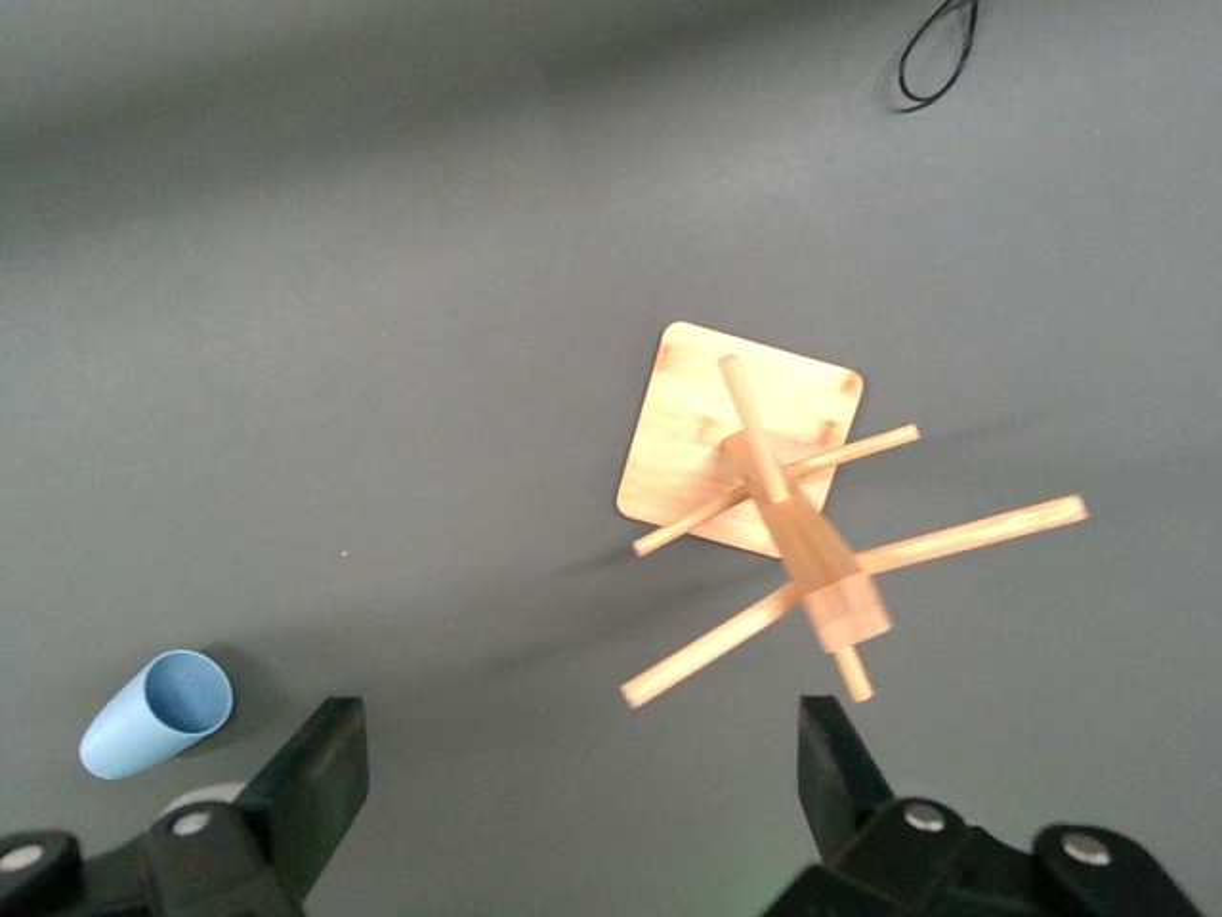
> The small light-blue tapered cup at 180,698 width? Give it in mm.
71
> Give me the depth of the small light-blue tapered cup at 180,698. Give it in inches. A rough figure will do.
25
